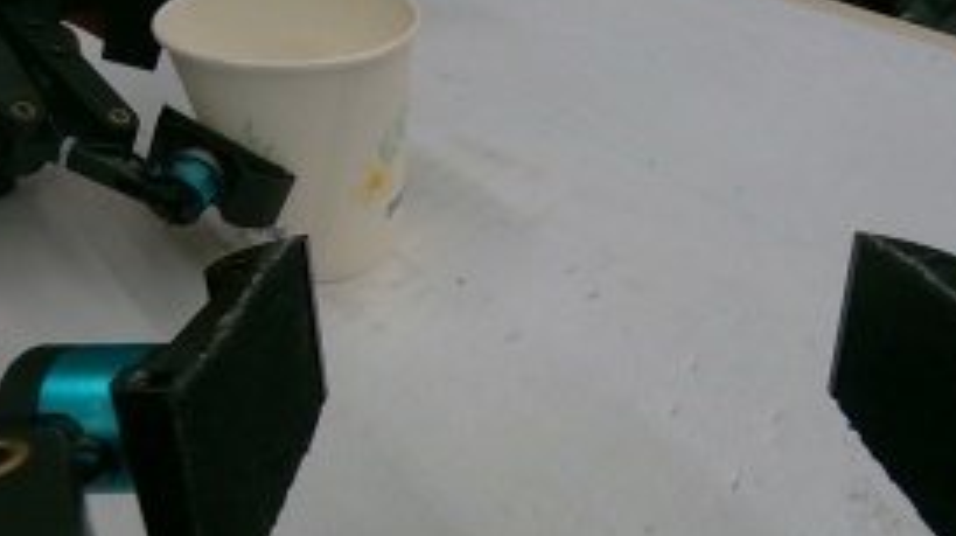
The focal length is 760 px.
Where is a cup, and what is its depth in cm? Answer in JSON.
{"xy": [288, 40], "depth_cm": 25.1}
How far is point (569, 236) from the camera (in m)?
0.276
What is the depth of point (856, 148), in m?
0.320
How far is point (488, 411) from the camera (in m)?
0.216
